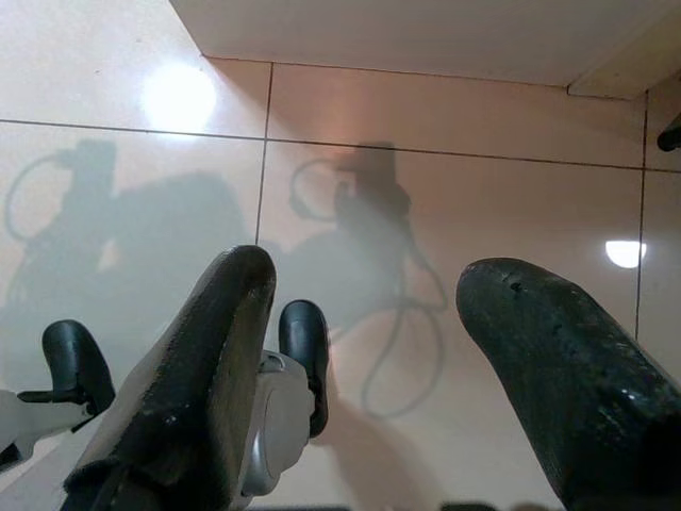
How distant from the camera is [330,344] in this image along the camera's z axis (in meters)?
0.641

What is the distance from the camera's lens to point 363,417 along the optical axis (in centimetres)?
63.7

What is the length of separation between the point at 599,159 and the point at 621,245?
0.137 meters

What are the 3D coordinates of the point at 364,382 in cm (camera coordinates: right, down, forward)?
(2.6, 19.5, 63.9)

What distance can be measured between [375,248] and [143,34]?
0.476 metres

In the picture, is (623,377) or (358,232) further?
(358,232)

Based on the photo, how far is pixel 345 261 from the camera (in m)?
0.642

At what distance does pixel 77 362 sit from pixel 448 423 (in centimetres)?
54.6

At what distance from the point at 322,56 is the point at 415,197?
24.6 centimetres

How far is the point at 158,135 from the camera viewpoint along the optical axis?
636 millimetres

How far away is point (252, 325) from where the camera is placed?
0.083 meters

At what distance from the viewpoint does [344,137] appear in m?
0.643

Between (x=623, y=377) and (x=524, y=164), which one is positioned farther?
(x=524, y=164)

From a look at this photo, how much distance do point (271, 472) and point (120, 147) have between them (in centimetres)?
55.0

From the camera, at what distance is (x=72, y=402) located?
559mm

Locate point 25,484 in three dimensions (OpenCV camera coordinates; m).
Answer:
(-0.127, 0.091, 0.167)

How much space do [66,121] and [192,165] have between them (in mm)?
200

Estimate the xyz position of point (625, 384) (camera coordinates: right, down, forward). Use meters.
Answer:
(0.038, 0.018, 0.058)

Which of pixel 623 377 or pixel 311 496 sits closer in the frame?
pixel 623 377

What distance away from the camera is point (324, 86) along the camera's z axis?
643 mm

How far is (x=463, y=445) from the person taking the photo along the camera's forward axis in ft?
2.088
